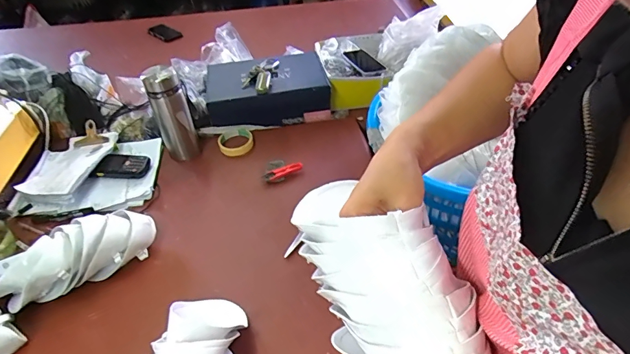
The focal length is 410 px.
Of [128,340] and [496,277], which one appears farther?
[128,340]

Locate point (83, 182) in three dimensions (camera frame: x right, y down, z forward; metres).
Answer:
(-0.512, 0.011, 0.904)

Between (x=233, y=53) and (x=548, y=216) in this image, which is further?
(x=233, y=53)

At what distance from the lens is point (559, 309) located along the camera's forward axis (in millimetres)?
214

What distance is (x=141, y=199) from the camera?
90.0cm

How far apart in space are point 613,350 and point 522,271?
0.183ft

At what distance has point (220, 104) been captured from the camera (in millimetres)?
1006

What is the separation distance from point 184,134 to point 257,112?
18.6cm

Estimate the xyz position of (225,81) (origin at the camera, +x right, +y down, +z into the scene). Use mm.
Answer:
(-235, -248, 1068)

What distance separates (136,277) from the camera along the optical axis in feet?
2.495

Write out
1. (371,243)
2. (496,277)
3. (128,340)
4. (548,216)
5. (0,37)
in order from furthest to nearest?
(0,37)
(128,340)
(371,243)
(496,277)
(548,216)

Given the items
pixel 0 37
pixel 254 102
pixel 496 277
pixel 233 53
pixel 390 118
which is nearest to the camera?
pixel 496 277

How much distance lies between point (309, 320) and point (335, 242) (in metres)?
0.365

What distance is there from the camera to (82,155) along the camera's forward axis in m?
0.975

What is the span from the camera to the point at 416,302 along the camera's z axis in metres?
0.302

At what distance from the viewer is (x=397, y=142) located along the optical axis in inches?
15.61

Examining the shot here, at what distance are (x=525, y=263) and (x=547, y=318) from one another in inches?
1.23

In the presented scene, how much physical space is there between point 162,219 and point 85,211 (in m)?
0.178

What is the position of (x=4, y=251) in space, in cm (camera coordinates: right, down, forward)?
(-61.7, 14.8, 80.8)

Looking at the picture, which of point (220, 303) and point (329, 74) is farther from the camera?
point (329, 74)

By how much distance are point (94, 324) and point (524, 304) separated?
70.1cm

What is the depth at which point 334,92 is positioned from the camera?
1061 millimetres

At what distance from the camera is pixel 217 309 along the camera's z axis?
26.60 inches
